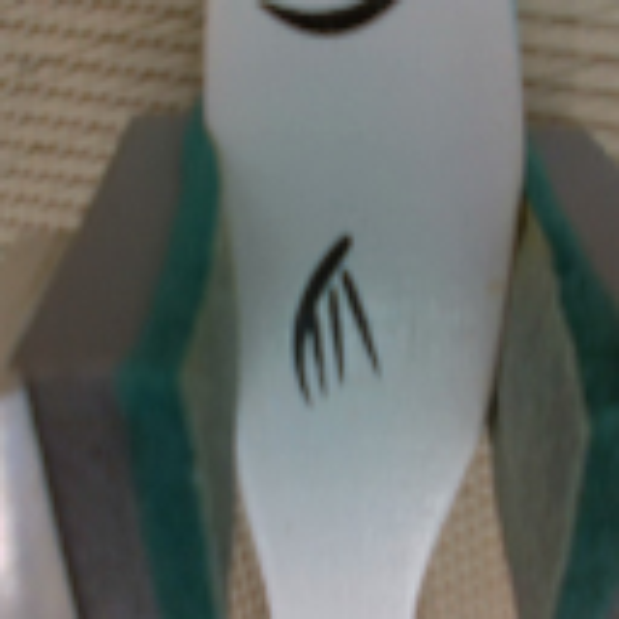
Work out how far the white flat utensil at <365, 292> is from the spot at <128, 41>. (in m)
0.039
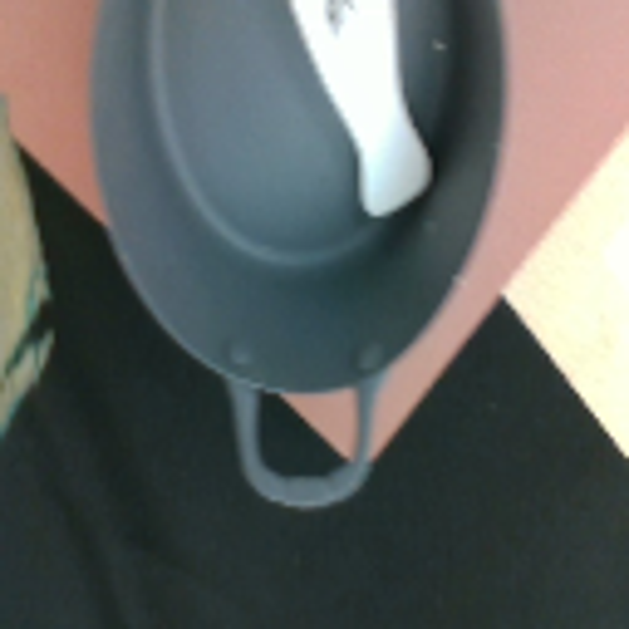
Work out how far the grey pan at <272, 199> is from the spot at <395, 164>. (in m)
0.051
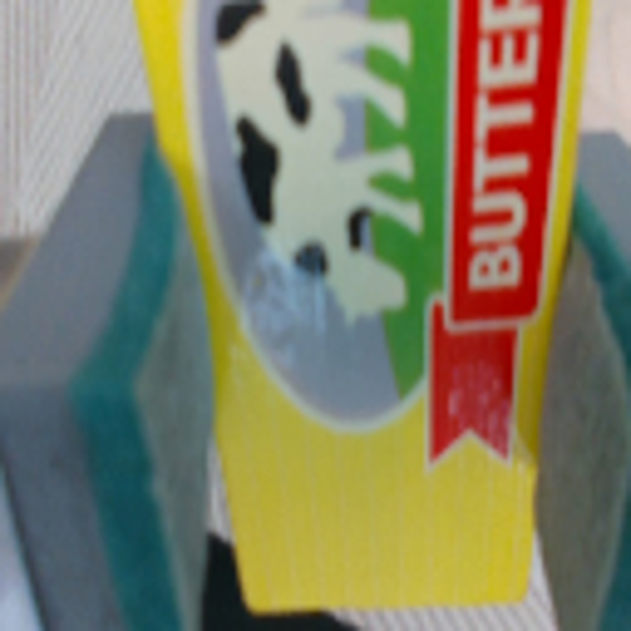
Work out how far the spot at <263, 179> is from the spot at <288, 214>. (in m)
0.004
